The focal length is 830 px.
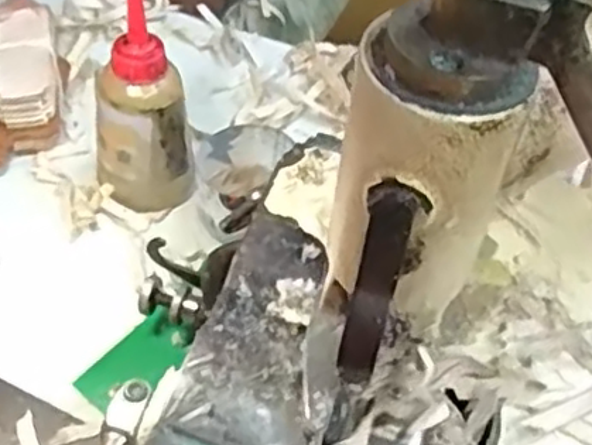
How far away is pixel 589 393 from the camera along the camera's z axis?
34.6 centimetres

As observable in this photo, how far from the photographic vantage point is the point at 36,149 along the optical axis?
0.59 m

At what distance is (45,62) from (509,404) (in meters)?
0.40

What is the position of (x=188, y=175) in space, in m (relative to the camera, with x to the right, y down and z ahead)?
(-0.074, -0.032, 0.575)

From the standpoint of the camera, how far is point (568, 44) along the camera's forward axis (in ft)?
0.68

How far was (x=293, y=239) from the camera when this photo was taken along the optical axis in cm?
39.2

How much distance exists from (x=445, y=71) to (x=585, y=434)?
0.628 feet

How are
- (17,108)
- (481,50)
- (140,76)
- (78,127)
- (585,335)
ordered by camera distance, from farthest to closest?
1. (78,127)
2. (17,108)
3. (140,76)
4. (585,335)
5. (481,50)

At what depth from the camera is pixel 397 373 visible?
32.2 cm

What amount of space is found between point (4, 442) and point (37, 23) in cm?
31.2

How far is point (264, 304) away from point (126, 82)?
0.667ft

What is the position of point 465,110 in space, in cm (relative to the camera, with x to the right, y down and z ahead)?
(4.3, -2.8, 21.4)

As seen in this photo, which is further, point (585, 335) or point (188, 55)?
point (188, 55)

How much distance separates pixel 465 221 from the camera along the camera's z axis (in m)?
0.25

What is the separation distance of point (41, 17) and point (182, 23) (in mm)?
131

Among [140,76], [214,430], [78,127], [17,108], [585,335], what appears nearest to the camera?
[214,430]

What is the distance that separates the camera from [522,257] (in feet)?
1.30

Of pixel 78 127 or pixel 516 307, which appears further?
pixel 78 127

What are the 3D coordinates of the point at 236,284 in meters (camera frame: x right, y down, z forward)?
(-0.027, 0.028, 0.378)

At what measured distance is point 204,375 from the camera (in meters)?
0.34

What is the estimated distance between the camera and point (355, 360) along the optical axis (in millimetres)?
270

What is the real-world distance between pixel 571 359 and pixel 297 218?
0.14m
